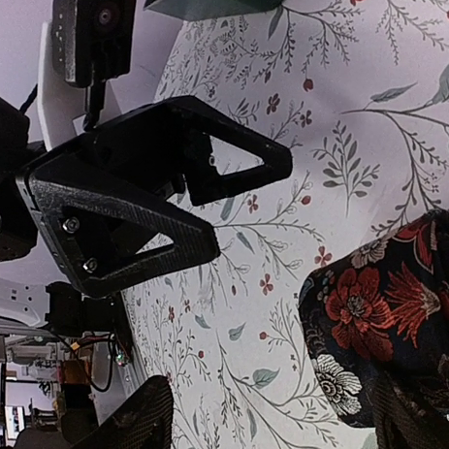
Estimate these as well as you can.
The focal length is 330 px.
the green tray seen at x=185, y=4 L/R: left
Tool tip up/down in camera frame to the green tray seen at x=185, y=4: up
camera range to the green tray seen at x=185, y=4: 0.316 metres
